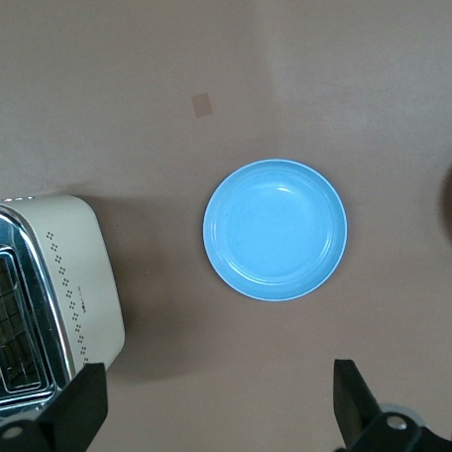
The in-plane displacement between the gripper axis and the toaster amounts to 20.5 cm to the left and 1.2 cm up.
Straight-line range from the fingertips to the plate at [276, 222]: 39.1 cm.
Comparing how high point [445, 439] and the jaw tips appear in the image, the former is lower.
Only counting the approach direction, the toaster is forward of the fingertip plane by 21.0 cm.
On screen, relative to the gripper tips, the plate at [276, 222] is higher.
